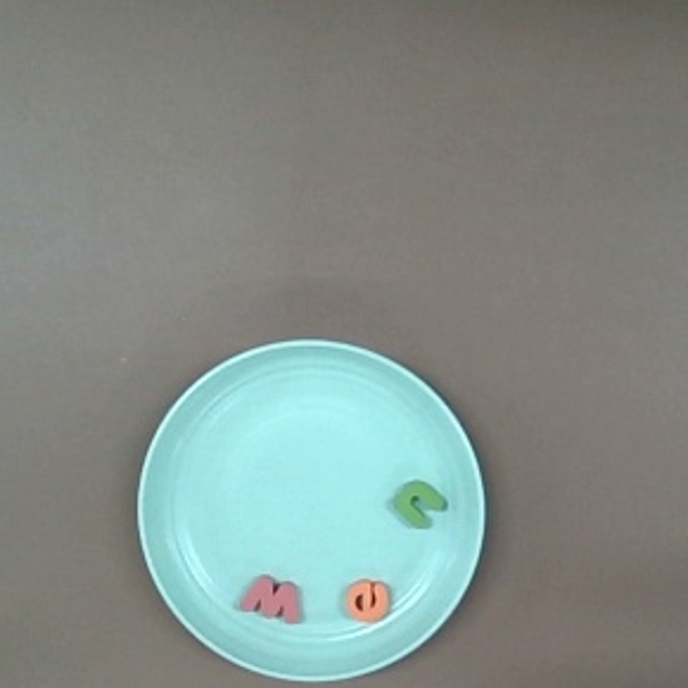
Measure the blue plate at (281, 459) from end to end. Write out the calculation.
Physical span ≈ 19.8 cm
Endpoints: (138, 511), (485, 511)
Span in the image = 485 − 138 = 347 px
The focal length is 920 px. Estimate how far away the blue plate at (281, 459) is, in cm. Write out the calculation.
Depth = focal length × physical span ÷ span in the image = 920 × 19.8 ÷ 347 = 52.5 cm
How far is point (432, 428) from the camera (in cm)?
52.4
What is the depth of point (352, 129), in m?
0.521
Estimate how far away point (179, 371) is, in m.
0.542
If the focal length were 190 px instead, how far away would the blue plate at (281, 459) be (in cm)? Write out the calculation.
Depth = focal length × physical span ÷ span in the image = 190 × 19.8 ÷ 347 = 10.8 cm
